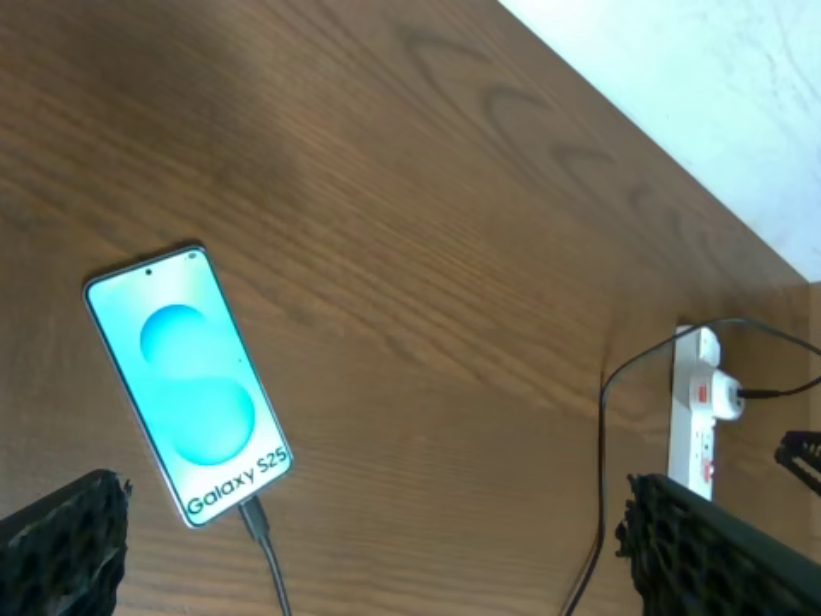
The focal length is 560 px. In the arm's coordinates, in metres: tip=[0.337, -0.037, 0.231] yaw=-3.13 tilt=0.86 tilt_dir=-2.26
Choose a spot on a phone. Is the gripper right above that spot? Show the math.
Phone: pixel (156, 302)
Going straight down, the gripper lands at: (94, 430)
Error right in the picture ≈ 0.023 m
Error up in the picture ≈ 0.069 m
Picture right, in the arm's axes = (cos(yaw), sin(yaw)) = (cos(-3.13), sin(-3.13)) = (-1.000, -0.012)
Picture up, in the arm's axes = (-sin(yaw), cos(yaw)) = (0.012, -1.000)
Move = error right · picture right + error up · picture up = 0.023 · (-1.000, -0.012) + 0.069 · (0.012, -1.000) = (-0.022, -0.069) m
Goal = tip + move = (0.337, -0.037) + (-0.022, -0.069) = (0.315, -0.106) m
Distance to move = √((-0.022)² + (-0.069)²) = 0.072 m
Lined up (within 0.02 m)? 0.072 ≥ 0.02, so no
